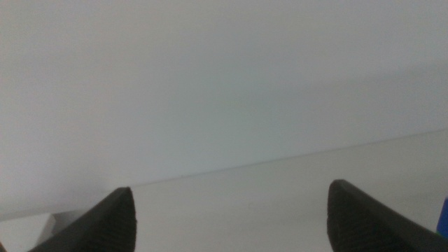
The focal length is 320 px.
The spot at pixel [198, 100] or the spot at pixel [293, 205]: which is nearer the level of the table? spot at pixel [293, 205]
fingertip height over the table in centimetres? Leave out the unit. 34.4
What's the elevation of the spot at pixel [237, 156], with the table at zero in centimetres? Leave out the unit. 3.0
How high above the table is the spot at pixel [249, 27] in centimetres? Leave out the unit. 29.6
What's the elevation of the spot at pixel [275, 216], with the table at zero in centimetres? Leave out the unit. 0.0
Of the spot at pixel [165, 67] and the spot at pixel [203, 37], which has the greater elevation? spot at pixel [203, 37]
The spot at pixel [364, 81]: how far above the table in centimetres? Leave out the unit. 15.1
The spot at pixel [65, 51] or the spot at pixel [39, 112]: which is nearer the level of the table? spot at pixel [39, 112]
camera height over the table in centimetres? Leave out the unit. 42.8
